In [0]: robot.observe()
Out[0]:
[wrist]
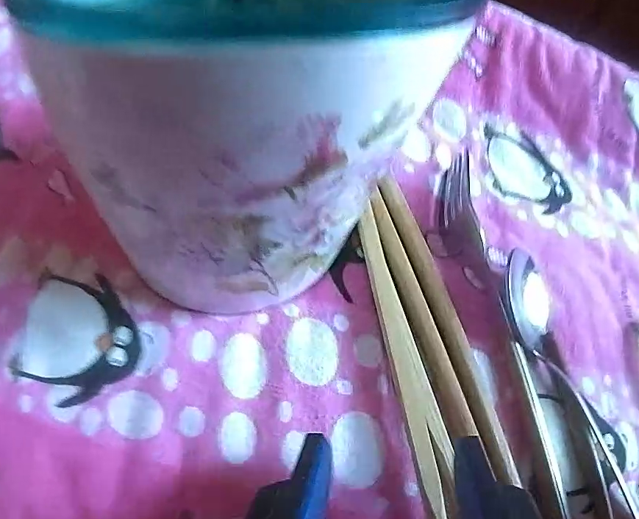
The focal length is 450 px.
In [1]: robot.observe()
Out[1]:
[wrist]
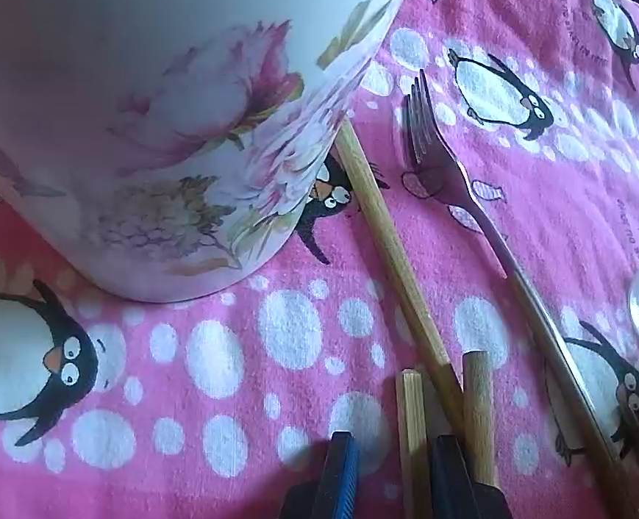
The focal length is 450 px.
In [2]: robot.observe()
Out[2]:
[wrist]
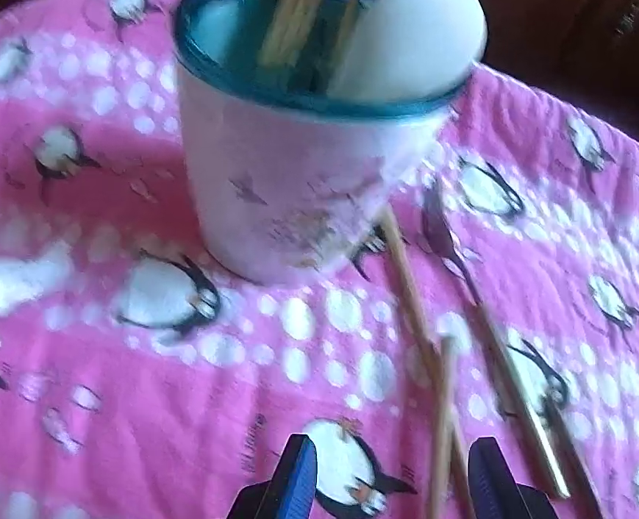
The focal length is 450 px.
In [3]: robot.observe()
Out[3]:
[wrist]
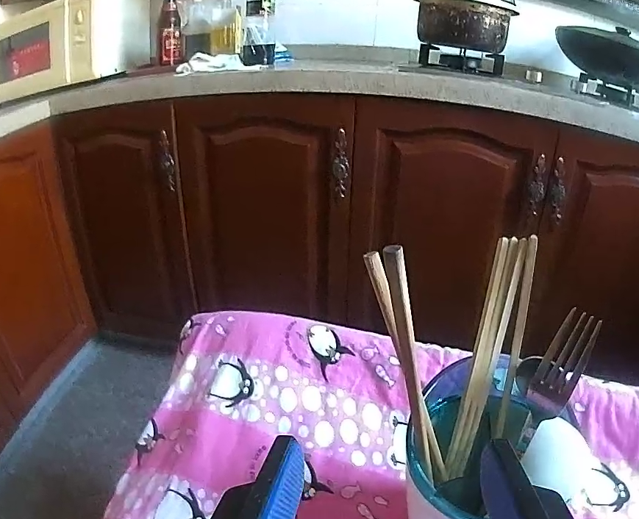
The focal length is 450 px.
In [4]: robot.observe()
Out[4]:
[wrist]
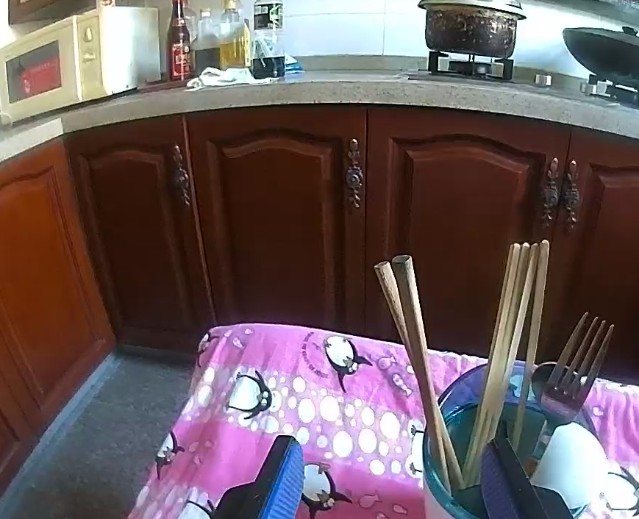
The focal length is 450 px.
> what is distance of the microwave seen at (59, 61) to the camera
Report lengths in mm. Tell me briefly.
Approximately 1127 mm.
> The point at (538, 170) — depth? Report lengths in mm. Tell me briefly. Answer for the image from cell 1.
Close to 181 mm.
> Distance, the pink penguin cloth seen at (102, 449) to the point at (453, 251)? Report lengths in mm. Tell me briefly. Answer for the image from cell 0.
Best guess: 154 mm.
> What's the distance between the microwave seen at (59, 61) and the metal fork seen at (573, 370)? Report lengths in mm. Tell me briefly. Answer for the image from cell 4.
It comes to 1485 mm.
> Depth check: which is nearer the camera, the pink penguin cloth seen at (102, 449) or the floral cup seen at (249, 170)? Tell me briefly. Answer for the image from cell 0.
The floral cup, I think.
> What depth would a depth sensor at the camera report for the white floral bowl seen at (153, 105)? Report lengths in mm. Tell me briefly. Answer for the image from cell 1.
Its depth is about 59 mm.
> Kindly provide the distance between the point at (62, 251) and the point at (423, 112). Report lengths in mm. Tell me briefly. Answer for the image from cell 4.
Roughly 951 mm.
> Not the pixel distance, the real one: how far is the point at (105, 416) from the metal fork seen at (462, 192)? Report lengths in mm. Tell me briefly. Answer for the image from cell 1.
Roughly 142 mm.
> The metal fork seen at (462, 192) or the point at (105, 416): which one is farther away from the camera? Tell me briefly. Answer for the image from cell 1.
The metal fork seen at (462, 192) is further.
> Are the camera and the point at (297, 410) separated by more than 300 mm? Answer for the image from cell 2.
No
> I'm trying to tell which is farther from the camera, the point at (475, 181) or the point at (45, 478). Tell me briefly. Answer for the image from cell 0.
The point at (475, 181) is further.
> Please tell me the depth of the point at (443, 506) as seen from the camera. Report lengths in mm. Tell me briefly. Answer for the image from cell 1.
84 mm or so.
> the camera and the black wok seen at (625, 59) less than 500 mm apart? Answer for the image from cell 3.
No
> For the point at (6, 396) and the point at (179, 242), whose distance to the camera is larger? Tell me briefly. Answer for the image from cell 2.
Probably the point at (179, 242).
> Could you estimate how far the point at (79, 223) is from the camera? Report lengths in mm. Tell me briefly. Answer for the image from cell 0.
I'd estimate 169 mm.
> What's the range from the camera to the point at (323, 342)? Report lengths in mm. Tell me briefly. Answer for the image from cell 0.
Looks like 155 mm.
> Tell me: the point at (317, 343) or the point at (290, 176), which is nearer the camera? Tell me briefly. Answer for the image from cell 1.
The closer one is the point at (290, 176).
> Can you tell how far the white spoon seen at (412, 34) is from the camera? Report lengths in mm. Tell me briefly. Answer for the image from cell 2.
Maybe 145 mm.
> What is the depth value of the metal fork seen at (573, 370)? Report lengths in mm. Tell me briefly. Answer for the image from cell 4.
Roughly 203 mm.
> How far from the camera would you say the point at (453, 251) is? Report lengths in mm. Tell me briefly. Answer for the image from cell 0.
Depth: 186 mm.
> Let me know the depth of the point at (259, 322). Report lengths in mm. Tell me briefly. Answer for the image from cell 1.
130 mm.
